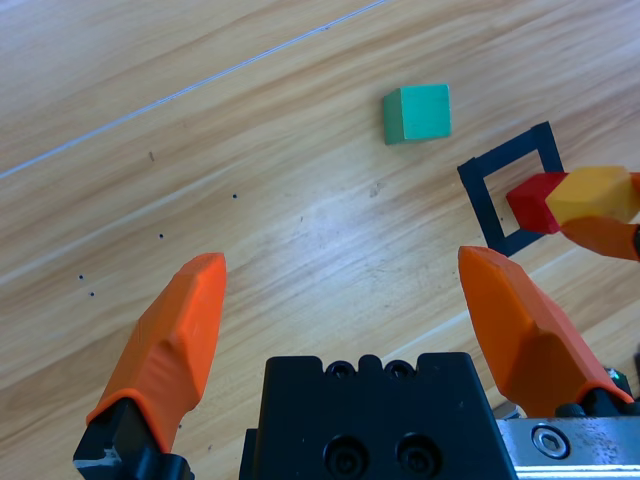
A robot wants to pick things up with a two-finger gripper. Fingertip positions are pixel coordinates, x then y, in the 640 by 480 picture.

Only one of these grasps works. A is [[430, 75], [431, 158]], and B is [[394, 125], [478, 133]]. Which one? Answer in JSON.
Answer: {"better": "A", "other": "finger_hits_object"}

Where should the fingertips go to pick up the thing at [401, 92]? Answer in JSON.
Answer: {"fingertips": [[402, 69], [406, 167]]}

